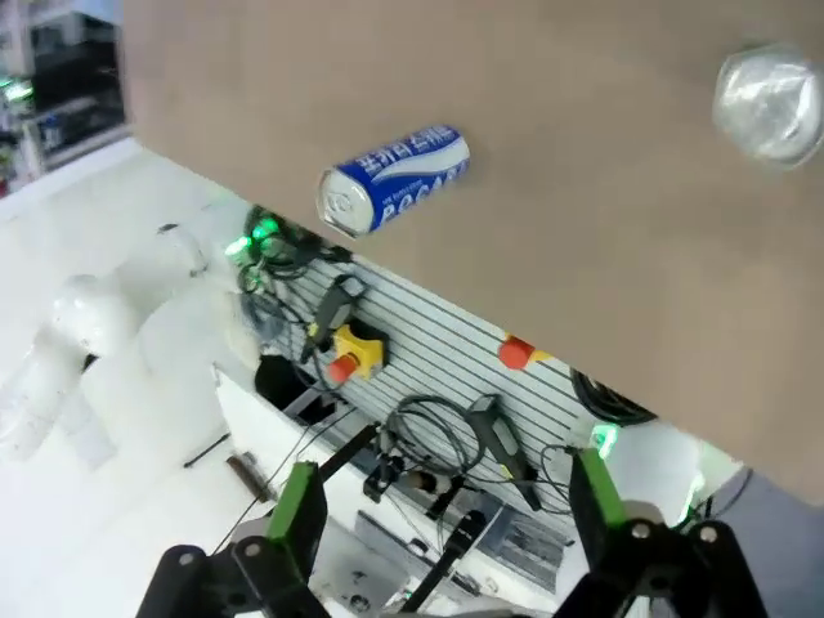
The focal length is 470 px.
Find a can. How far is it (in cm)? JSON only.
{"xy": [367, 189], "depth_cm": 28.2}
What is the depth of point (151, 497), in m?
2.21
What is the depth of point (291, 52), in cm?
40.5
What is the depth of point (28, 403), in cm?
53.3
